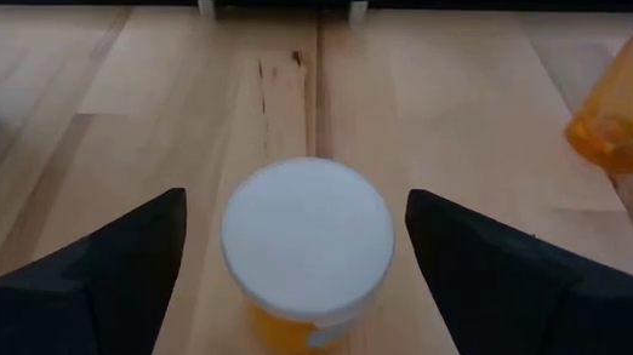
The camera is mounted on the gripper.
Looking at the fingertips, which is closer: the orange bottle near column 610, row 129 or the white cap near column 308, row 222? The white cap
